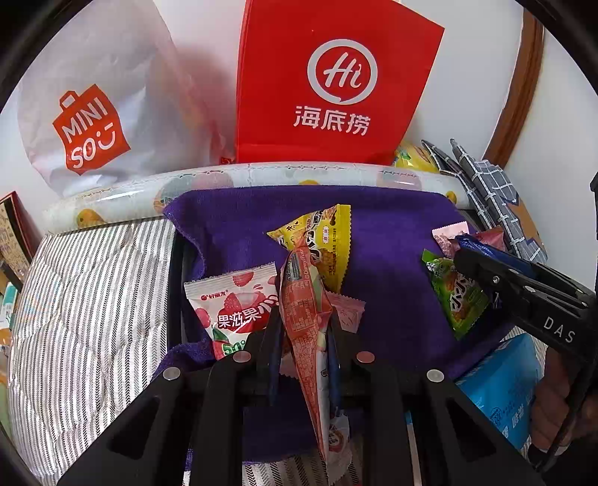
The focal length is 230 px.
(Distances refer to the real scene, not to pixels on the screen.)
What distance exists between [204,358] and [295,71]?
0.268 meters

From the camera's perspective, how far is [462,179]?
329mm

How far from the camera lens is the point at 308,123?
239 millimetres

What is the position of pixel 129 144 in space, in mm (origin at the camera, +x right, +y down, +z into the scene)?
(-170, -108, 158)

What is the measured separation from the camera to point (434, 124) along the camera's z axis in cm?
39.4

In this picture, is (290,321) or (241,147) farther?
(241,147)

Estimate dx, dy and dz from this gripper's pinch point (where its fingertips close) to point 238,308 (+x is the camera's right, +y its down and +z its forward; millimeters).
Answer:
(-40, -1, 5)

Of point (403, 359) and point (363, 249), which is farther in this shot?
point (363, 249)

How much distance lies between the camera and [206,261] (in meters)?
0.165

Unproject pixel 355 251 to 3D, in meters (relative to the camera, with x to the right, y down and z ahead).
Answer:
(0.050, -0.003, 0.219)

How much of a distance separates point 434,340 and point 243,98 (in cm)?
30.2

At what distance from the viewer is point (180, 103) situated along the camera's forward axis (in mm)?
174

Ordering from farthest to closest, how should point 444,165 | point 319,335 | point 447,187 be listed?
point 444,165, point 447,187, point 319,335

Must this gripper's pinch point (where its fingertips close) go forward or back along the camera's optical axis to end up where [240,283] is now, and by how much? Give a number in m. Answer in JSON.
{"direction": "forward", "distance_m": 0.020}

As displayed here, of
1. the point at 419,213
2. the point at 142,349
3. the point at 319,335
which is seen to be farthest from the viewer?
the point at 419,213

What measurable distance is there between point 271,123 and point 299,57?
3.41 inches

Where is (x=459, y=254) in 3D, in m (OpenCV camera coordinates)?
(0.103, 0.000, 0.127)

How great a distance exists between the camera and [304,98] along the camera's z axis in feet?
0.704

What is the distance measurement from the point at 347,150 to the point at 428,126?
290 millimetres

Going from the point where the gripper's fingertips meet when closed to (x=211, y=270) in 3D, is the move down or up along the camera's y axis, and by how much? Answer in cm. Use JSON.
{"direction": "up", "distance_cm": 2.3}

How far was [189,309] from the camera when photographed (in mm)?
129

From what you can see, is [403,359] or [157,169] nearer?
[403,359]

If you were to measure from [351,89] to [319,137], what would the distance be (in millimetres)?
74

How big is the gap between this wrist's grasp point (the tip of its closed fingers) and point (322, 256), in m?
0.051

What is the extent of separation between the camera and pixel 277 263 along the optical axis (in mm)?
191

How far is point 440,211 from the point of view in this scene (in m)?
0.275

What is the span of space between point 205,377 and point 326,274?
119 millimetres
